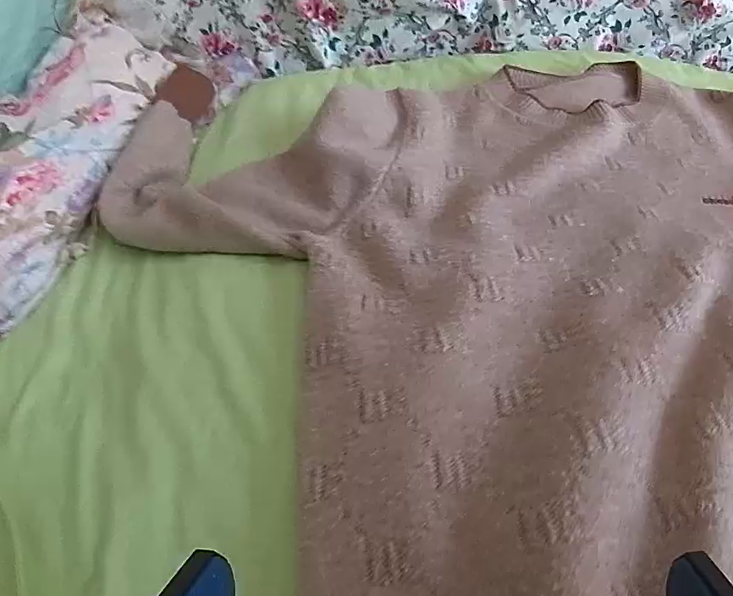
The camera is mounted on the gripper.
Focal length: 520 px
### Of the spot at 542,278 and the spot at 434,550, which is a longer way from the camera? Tell me briefly.
The spot at 542,278 is the farther one.

### What is the Euclidean distance between the spot at 206,49 and the spot at 79,210? Tell me briefly.
That's roughly 27.8 centimetres.

### Between the spot at 206,49 and the spot at 730,313, which is further from where the shot was taken? Tell me briefly.
The farther one is the spot at 206,49.

### Taking the spot at 79,210 as the closer one, how much farther is the spot at 225,71? Tell me briefly.
Roughly 14.8 centimetres.

### Distance from camera to the spot at 372,173: does it exceed 30 centimetres?
yes

### Give me the direct distance from the spot at 434,550 to the spot at 730,313. Tell me briefly.
Somewhere around 21.6 centimetres.

